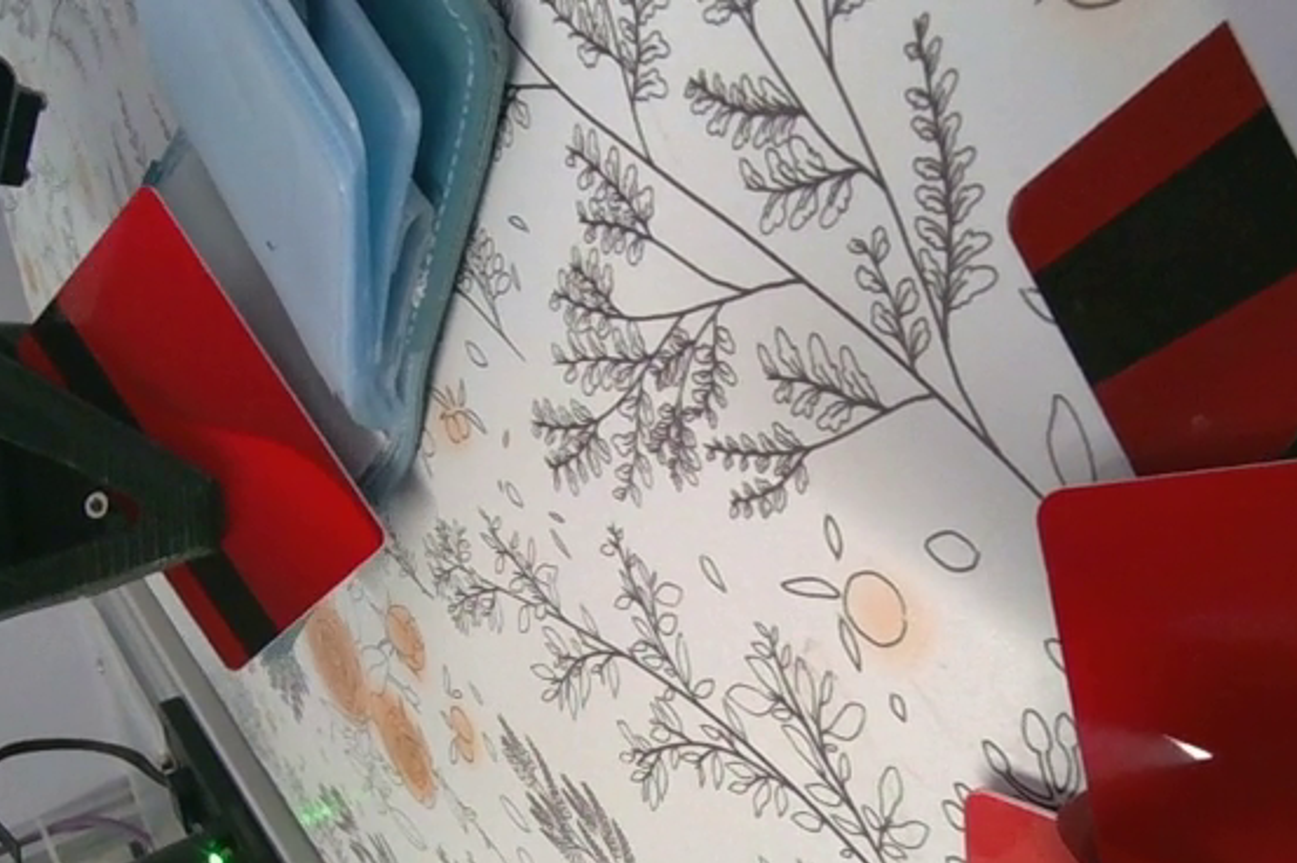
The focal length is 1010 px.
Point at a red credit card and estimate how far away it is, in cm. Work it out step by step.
Pixel: (139, 341)
Opposite edges: (82, 264), (310, 605)
Span in the image = √((310 − 82)² + (605 − 264)²) = 410 px
Physical span ≈ 8.4 cm
Depth = focal length × physical span ÷ span in the image = 1010 × 8.4 ÷ 410 = 20.7 cm
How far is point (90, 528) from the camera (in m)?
0.222
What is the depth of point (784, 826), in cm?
13.8
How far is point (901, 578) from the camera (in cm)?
10.9
